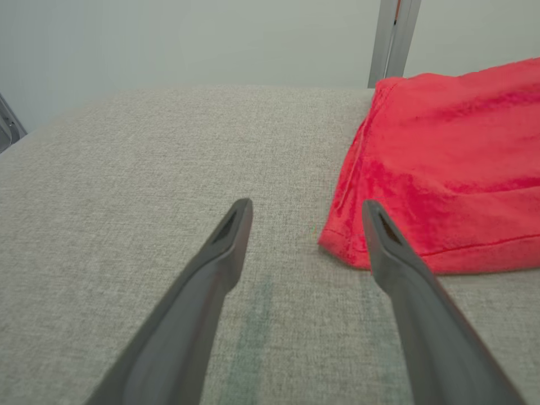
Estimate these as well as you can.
distance camera pixel (x=144, y=304)
A rough figure will do. Say it as you would aloud.

One hundred thirty-two millimetres

Between pixel (x=277, y=21) and pixel (x=253, y=109), which is further from where the shot was taken?

Pixel (x=277, y=21)

Give me the range from the camera to pixel (x=534, y=125). A rough figure will do. Say it as you would aloud.

One hundred ninety-one millimetres

what depth is pixel (x=314, y=208) at
A rough figure will do. Say it as you would aloud.

One hundred sixty-one millimetres

Which sits further from the lens, pixel (x=72, y=124) or pixel (x=43, y=103)?

Pixel (x=43, y=103)

What's the straight distance from pixel (x=277, y=21) over to pixel (x=253, y=109)? A rough figure will do. Say it as you would aloud.

Three hundred eighty-six millimetres

